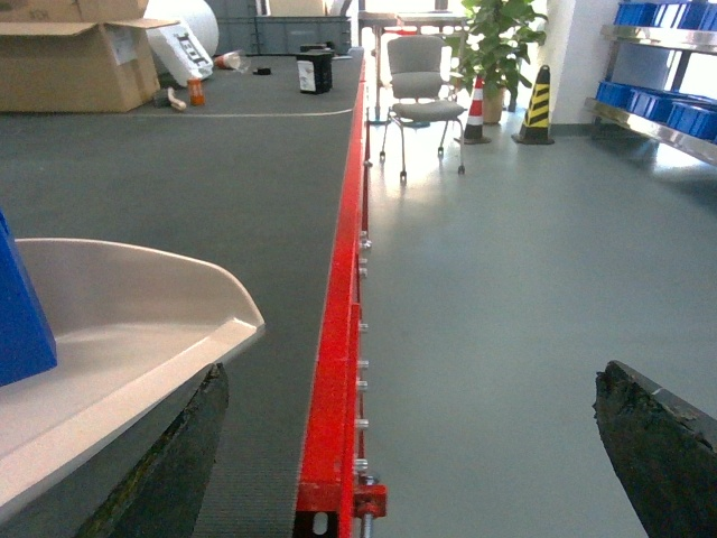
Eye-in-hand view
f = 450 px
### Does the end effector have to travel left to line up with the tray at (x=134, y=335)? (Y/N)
Y

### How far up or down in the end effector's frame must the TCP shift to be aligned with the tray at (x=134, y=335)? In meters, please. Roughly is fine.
Down by 0.09 meters

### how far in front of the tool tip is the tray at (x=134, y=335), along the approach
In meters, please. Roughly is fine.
Approx. 0.12 meters

